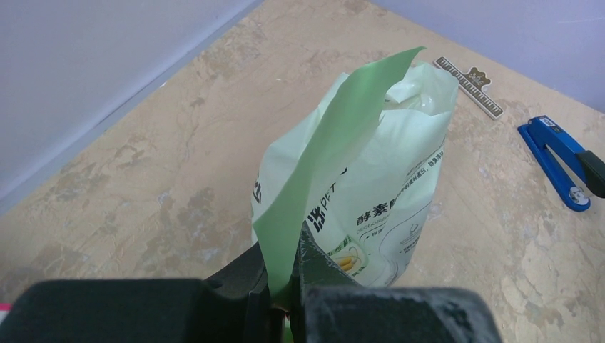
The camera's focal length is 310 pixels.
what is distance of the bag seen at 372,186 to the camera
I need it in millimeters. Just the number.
203
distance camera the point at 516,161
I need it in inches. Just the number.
18.8
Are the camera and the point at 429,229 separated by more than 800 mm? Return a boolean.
False
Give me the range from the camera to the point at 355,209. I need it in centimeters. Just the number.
20.3
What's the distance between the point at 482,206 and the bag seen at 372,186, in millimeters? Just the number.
316
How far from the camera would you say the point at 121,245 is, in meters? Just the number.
0.374
